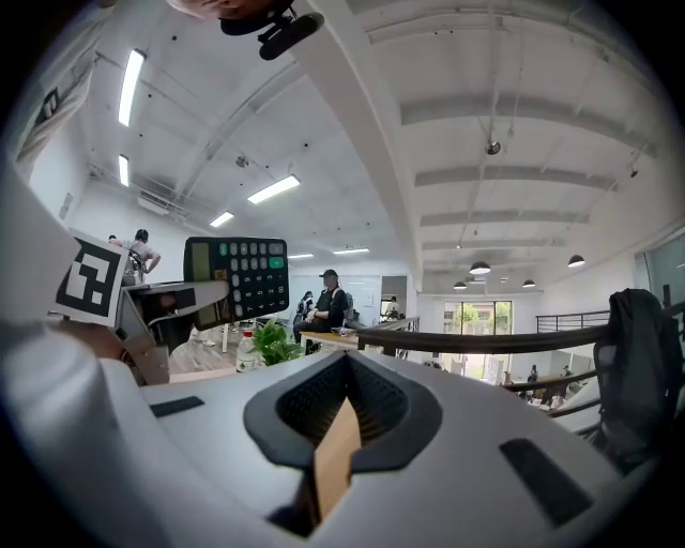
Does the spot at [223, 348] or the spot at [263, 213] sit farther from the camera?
spot at [263, 213]

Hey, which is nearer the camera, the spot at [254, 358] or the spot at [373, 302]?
spot at [254, 358]

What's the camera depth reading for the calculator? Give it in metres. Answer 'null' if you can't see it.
0.20

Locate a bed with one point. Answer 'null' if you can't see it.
null

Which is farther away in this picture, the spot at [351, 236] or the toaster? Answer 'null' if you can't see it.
null

